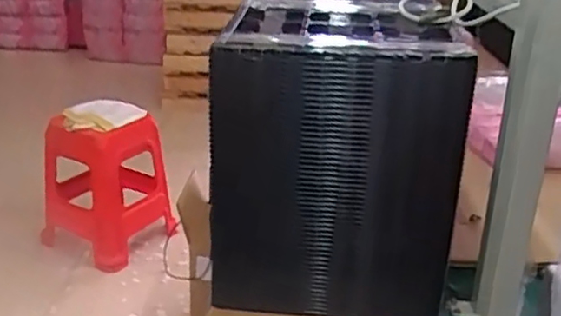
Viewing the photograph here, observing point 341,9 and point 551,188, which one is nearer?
point 341,9

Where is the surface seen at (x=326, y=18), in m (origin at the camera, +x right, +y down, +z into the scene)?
(0.073, -0.221, 1.061)

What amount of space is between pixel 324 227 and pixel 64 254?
62.43 inches

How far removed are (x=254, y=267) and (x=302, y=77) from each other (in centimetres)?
30.7

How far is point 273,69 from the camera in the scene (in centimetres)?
86.4

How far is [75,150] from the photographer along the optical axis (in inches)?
88.34

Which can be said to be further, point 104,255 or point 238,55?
point 104,255

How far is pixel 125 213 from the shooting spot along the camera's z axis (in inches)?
91.69

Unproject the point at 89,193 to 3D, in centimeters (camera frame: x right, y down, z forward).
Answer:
(-65.6, 12.0, 224.4)

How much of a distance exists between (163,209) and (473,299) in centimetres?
143.4

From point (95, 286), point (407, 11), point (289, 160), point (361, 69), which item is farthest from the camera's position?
point (95, 286)

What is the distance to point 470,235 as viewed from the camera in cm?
126.7

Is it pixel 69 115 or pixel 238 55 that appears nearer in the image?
pixel 238 55

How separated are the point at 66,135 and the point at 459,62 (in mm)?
1700

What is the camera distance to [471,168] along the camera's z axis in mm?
1438

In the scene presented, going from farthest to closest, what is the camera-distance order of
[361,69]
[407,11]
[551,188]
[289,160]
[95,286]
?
1. [95,286]
2. [551,188]
3. [407,11]
4. [289,160]
5. [361,69]

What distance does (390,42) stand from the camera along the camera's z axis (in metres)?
0.890

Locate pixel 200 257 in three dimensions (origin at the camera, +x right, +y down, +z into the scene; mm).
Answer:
(-221, 274, 1818)

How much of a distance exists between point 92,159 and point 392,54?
5.511 ft

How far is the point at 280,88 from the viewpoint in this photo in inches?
34.71

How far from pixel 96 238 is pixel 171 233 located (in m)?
0.300

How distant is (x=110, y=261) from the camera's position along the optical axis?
7.581ft

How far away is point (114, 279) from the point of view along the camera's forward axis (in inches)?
87.56
